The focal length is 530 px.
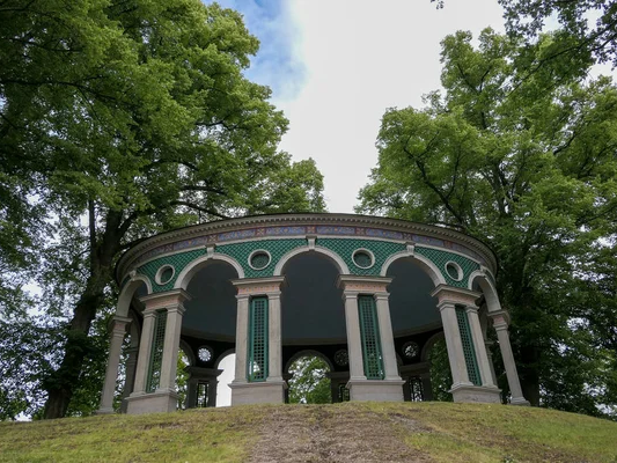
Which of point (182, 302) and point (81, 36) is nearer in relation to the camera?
point (81, 36)

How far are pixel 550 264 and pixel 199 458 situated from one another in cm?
1623

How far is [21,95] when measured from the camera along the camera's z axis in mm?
15442

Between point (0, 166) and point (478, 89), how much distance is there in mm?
21475

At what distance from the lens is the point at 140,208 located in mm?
18564

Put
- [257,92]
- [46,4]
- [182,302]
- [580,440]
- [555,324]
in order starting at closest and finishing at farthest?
[580,440] < [46,4] < [182,302] < [555,324] < [257,92]

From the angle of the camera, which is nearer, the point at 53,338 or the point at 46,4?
the point at 46,4

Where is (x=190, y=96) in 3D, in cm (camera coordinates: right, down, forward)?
(-433, -495, 1929)

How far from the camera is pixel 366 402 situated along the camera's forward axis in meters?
12.8

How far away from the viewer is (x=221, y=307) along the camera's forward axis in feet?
70.0

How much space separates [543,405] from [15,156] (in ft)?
69.3

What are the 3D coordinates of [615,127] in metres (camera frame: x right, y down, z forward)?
(12.72, -4.30, 21.96)

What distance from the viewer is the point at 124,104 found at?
16.0m

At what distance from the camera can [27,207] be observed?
16.6m

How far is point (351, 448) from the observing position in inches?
351

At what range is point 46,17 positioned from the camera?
13643mm

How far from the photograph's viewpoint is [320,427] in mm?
10338

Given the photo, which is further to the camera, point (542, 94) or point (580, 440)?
point (542, 94)

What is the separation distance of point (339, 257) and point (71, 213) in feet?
30.7

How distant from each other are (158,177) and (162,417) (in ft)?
39.4

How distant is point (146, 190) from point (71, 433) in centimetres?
1187

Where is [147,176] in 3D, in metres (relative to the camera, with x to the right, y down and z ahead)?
(-6.57, -2.24, 21.45)

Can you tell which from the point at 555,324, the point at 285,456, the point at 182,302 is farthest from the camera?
the point at 555,324
